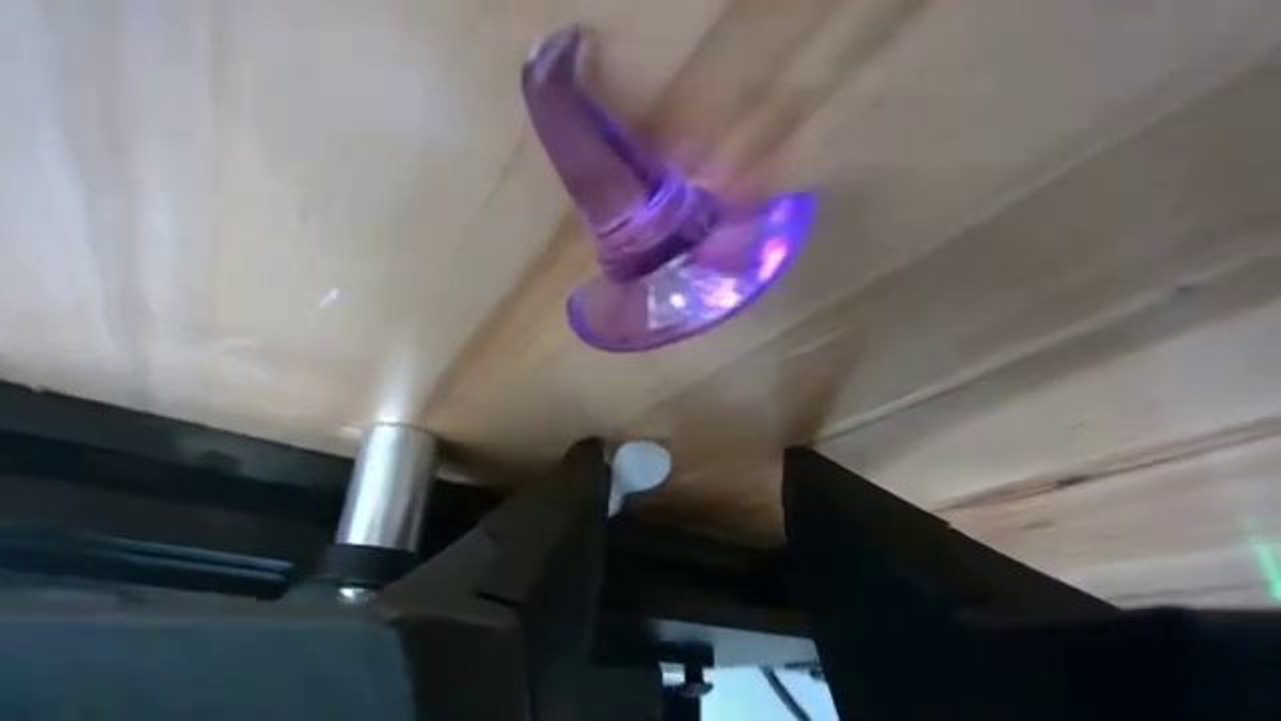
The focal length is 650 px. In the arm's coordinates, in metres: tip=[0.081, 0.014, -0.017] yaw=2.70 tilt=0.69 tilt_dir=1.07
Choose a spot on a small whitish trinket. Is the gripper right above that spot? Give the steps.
Small whitish trinket: pixel (639, 467)
Where the gripper would land: (704, 469)
Gap right in the picture ≈ -0.012 m
Gap up in the picture ≈ 0.006 m
Picture right, in the arm's axes = (cos(yaw), sin(yaw)) = (cos(2.70), sin(2.70)) = (-0.904, 0.427)
Picture up, in the arm's axes = (-sin(yaw), cos(yaw)) = (-0.427, -0.904)
Move = gap right · picture right + gap up · picture up = -0.012 · (-0.904, 0.427) + 0.006 · (-0.427, -0.904) = (0.008, -0.011) m
Goal = tip + move = (0.081, 0.014) + (0.008, -0.011) = (0.089, 0.003) m
Distance to move = √(0.008² + (-0.011)²) = 0.014 m
Lined up (within 0.02 m)? 0.014 < 0.02, so yes
